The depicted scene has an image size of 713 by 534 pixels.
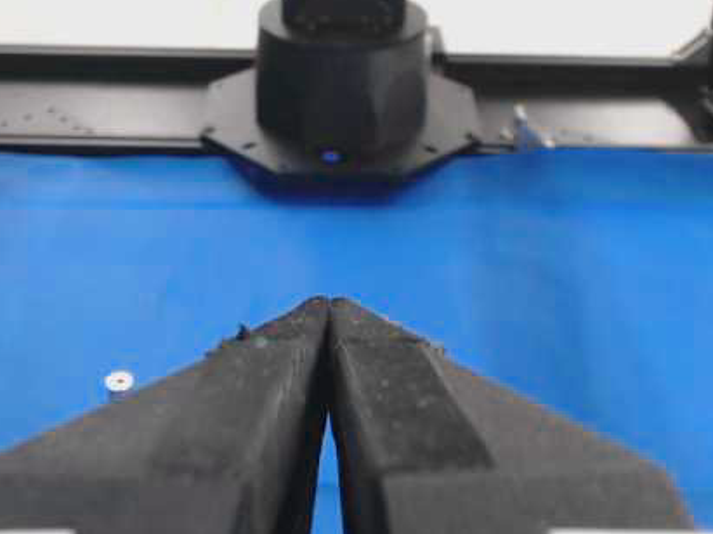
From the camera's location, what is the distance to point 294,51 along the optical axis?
707mm

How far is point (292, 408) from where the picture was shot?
0.298 ft

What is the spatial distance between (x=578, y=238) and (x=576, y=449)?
2.077 ft

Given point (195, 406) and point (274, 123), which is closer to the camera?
point (195, 406)

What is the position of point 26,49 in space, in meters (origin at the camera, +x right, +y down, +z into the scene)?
(-0.255, -0.169, 0.848)

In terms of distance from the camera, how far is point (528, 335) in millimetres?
607

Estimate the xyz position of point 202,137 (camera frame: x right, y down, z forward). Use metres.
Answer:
(-0.107, -0.089, 0.760)

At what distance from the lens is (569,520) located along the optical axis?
2.41 inches

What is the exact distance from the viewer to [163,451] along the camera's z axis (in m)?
0.070

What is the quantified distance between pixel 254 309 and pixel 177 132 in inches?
8.01

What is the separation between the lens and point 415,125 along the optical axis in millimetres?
755

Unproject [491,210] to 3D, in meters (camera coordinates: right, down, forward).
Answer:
(0.085, -0.036, 0.701)

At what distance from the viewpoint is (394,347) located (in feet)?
0.338

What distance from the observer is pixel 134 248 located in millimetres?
652

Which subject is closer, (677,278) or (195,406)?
(195,406)

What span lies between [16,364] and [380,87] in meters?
0.297

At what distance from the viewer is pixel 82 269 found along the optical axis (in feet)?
2.066

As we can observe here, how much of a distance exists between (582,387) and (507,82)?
370 millimetres

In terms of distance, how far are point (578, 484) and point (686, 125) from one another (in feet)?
2.661

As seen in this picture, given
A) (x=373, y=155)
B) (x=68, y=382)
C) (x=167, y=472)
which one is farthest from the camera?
(x=373, y=155)

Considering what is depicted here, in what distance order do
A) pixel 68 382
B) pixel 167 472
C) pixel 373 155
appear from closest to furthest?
pixel 167 472
pixel 68 382
pixel 373 155

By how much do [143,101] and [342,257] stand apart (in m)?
0.248

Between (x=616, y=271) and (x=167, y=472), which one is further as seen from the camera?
(x=616, y=271)
